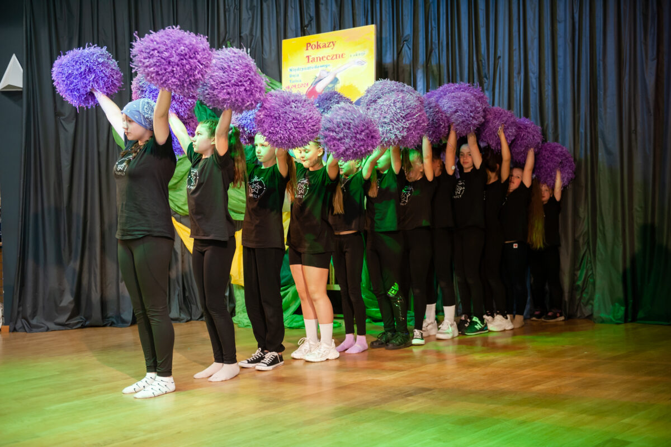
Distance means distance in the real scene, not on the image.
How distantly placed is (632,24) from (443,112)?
2.14m

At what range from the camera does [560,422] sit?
2473 mm

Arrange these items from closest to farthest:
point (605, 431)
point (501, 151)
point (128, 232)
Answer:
point (605, 431) → point (128, 232) → point (501, 151)

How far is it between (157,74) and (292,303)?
320 centimetres

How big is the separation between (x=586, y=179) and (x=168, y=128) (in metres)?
3.85

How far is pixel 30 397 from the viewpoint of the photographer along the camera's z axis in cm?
308

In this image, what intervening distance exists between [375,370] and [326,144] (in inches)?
53.0

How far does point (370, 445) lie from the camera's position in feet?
7.39

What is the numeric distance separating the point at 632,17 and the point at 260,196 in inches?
146

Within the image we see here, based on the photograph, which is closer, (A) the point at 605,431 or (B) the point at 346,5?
(A) the point at 605,431

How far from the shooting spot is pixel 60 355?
430 centimetres

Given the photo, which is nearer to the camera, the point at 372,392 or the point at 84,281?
the point at 372,392

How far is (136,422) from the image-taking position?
260cm

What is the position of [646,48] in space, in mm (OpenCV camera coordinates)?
(2654, -1490, 5082)

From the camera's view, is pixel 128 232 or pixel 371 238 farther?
pixel 371 238

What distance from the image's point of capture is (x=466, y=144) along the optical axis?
4.75 metres

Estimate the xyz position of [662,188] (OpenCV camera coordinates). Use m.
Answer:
(2.76, -0.30, 5.03)

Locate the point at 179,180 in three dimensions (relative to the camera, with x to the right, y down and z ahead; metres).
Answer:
(-1.52, -0.42, 5.80)

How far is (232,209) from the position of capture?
5.65 meters

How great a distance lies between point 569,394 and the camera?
2.89 meters

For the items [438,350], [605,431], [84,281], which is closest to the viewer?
[605,431]

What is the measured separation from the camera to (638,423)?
8.03ft

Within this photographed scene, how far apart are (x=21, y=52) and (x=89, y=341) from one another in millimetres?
3063
